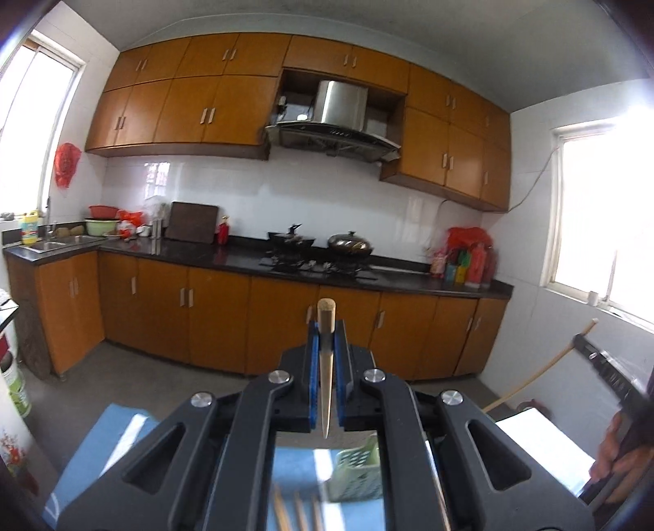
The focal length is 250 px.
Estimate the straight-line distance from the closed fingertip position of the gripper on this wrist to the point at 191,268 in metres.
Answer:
1.390

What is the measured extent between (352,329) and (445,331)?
0.700 meters

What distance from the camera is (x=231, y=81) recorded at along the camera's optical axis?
50.00 inches

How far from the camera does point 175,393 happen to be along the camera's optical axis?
3.802ft

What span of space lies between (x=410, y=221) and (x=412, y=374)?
4.039 ft

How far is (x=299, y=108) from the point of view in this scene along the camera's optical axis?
5.593ft

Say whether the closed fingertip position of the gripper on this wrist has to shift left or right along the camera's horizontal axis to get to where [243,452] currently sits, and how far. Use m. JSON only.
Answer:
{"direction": "left", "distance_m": 0.019}

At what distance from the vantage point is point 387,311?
1.504 metres

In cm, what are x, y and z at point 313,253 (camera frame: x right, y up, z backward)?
(-9.0, 9.8, -177.8)

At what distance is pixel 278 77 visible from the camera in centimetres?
131.4

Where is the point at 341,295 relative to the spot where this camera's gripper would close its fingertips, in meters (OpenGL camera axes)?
(0.089, -0.128, -1.312)

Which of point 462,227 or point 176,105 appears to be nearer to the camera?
point 176,105

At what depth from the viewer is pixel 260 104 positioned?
1340 mm

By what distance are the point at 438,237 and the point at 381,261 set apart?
0.590m

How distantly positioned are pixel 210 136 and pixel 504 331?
2.612m

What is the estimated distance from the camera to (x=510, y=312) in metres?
1.613

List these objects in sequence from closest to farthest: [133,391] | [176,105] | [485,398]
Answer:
[133,391]
[176,105]
[485,398]

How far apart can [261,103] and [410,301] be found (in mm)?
1598

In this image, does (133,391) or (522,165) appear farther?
(522,165)

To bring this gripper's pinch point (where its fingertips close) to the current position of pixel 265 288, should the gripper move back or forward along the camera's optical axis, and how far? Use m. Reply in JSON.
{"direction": "forward", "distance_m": 1.244}

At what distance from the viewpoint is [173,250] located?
1.414 m

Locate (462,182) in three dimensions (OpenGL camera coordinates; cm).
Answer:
(103.4, 64.0, -162.9)

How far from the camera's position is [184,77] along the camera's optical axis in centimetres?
119.8

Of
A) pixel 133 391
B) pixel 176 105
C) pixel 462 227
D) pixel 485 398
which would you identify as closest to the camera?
pixel 133 391

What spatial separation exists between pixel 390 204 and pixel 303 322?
3.880 ft

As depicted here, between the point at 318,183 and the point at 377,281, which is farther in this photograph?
the point at 318,183

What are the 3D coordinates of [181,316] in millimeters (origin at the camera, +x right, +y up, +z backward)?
(-887, -303, -1333)
